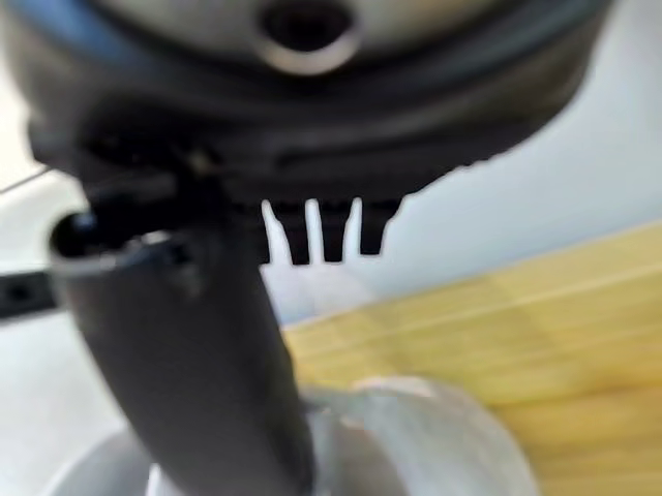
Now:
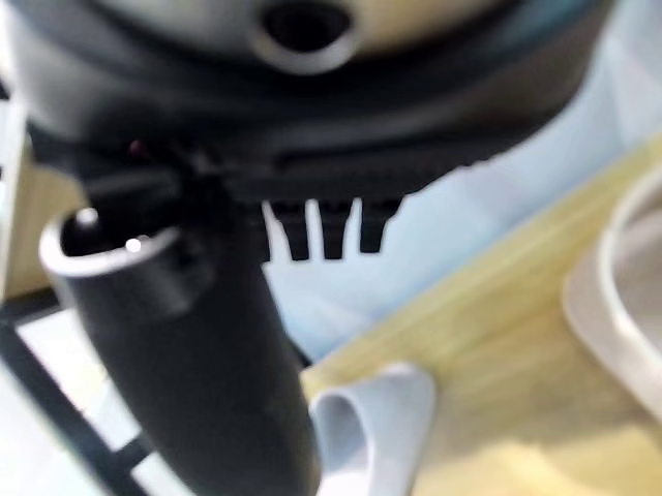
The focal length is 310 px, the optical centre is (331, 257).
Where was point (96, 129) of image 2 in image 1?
on the gripper
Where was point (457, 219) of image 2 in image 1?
[626, 145]
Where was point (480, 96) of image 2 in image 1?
on the gripper
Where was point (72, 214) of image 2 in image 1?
on the gripper
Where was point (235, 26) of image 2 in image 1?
on the gripper
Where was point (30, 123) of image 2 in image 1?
on the gripper
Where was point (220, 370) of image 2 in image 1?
on the gripper
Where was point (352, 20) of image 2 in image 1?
on the gripper
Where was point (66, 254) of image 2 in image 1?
on the gripper
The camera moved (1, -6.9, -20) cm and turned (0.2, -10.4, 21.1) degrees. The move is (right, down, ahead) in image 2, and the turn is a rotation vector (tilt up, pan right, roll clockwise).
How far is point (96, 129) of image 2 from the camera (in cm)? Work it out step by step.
In image 1: it moves with the camera, so can't triangulate
Depth by eye ≈ 4.7 cm
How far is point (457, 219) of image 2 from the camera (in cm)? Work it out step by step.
In image 1: (626, 145)
Lens distortion: small
With the camera's turn undone = (626, 145) rotated by (-0.2, 10.4, -21.1) degrees = (675, -7)
Shift in y = -7 - 219 = -226 px
Pixels from centre = -7 - 257 = -264 px
Depth = (focal length * move down - pixels from centre * move ahead) / shift = (310 * (-6.9) - (-264) * (-20)) / (-226) = (-2139 - 5280) / (-226) = -7419 / (-226) = 32.8 cm
